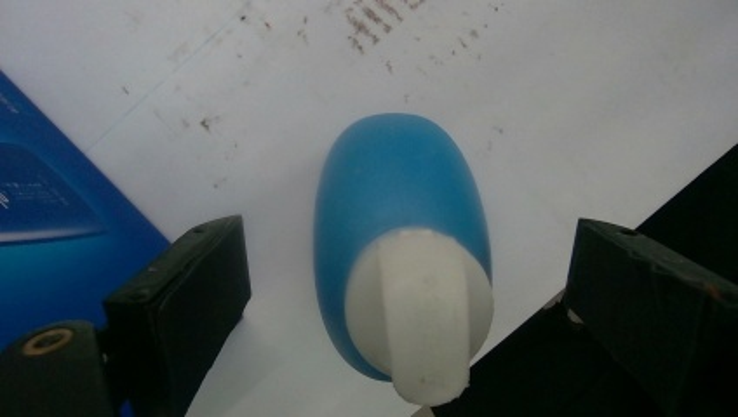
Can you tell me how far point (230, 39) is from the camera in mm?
254

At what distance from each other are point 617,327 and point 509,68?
0.225 meters

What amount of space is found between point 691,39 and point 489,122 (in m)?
0.155

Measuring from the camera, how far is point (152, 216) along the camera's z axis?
26.2 cm

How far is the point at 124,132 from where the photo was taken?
257mm

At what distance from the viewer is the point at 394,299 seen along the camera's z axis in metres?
0.074

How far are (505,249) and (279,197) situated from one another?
0.547 feet

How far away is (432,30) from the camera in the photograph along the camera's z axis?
0.848 feet

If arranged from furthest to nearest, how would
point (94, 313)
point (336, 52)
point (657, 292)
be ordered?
point (336, 52)
point (94, 313)
point (657, 292)

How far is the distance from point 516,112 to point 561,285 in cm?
13.2

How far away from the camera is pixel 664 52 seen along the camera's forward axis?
265 millimetres

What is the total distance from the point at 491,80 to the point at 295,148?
145 millimetres

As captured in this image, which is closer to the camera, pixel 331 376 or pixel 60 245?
pixel 60 245

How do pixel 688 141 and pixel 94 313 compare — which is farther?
pixel 688 141

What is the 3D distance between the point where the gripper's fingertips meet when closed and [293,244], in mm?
168

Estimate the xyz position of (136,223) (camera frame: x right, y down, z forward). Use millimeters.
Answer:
(-153, 9, 247)

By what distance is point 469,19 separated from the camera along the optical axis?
25.9 cm

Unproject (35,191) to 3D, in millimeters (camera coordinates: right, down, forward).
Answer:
(-170, -9, 191)

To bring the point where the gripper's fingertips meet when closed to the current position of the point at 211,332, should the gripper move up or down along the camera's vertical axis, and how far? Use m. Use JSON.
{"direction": "down", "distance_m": 0.019}

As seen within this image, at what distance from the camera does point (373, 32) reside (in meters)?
0.257

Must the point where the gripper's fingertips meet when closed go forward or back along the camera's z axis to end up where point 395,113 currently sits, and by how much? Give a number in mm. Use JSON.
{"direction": "forward", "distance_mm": 147}

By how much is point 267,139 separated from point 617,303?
22.9 centimetres

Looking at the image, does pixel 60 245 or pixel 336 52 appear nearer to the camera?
pixel 60 245

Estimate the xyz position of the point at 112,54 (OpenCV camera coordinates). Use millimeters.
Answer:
(-174, -105, 253)

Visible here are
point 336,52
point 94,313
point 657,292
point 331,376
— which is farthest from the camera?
point 331,376

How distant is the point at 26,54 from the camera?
0.252 metres

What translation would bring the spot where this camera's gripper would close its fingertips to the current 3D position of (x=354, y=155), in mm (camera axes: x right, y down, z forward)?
(-14, -24, 1)
